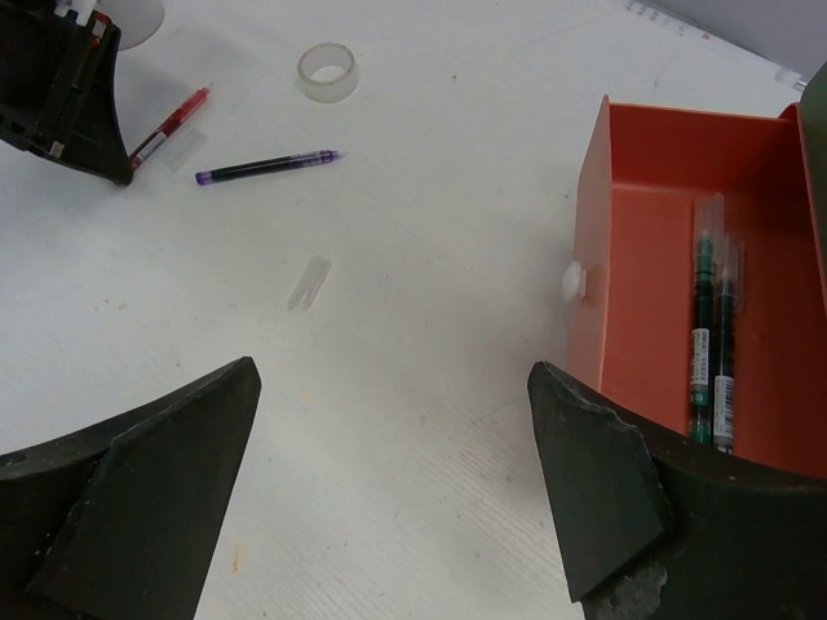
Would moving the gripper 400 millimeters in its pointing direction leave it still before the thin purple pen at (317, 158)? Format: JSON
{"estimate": false}
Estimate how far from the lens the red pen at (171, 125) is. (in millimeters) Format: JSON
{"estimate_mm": 430}
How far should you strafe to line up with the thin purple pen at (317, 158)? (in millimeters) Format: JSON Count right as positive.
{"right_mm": -74}
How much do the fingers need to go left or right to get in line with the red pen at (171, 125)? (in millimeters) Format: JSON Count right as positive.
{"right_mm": -204}
